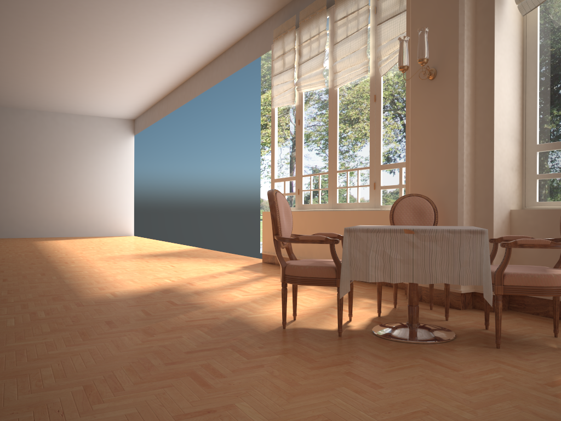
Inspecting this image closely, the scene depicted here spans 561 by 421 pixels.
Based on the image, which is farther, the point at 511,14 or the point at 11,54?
the point at 11,54

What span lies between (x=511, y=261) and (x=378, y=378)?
7.10ft

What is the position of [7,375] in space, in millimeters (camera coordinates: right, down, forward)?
(-1265, 739, 2255)

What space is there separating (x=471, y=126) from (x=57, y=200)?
14.5m

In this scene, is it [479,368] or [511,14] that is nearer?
[479,368]

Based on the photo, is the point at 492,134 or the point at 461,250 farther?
the point at 492,134

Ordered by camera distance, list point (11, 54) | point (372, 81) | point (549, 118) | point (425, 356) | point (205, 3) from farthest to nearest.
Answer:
point (11, 54), point (205, 3), point (372, 81), point (549, 118), point (425, 356)

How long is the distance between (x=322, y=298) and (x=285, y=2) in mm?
5054

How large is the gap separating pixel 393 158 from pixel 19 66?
9.22 meters

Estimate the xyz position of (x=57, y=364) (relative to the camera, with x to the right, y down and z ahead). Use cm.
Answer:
(-111, 74, 242)

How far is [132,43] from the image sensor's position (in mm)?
9225

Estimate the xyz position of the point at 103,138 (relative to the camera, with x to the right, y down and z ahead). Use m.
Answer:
(-5.93, -2.59, 16.24)

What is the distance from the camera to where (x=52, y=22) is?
8.26 m

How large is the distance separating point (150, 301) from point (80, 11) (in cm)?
579

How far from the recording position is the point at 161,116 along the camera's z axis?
13.7m

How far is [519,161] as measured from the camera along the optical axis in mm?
3923

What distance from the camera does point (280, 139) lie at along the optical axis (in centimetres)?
750

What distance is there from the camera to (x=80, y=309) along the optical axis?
3.81m

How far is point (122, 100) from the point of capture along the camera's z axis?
545 inches

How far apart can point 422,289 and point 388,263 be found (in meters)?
1.63

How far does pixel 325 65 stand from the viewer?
21.1ft

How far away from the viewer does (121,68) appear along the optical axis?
10860mm

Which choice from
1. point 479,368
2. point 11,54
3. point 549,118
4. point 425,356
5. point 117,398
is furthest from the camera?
point 11,54
